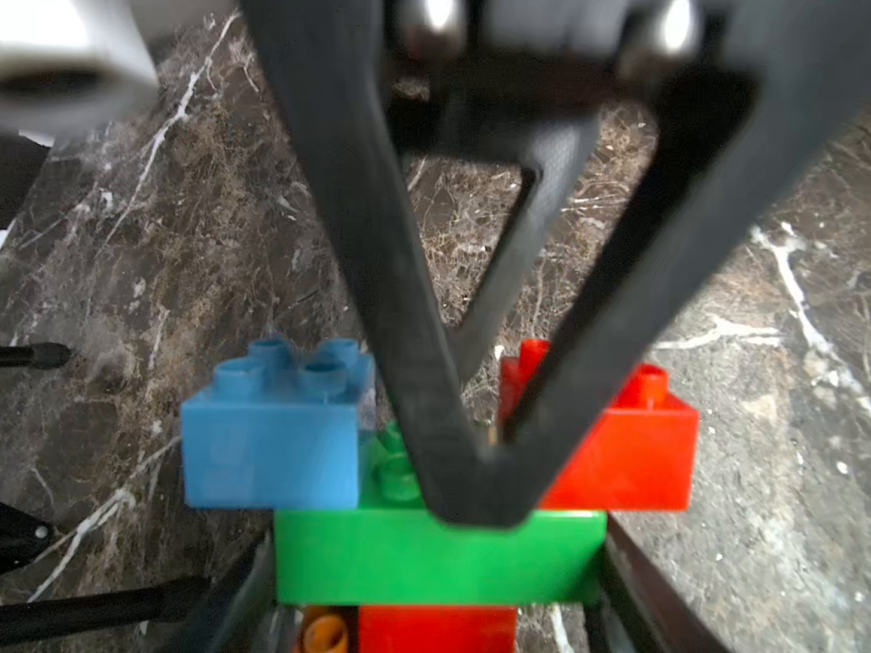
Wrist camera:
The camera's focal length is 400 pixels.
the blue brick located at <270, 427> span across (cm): 3.1
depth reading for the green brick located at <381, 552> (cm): 7.6
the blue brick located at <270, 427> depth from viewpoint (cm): 7.2
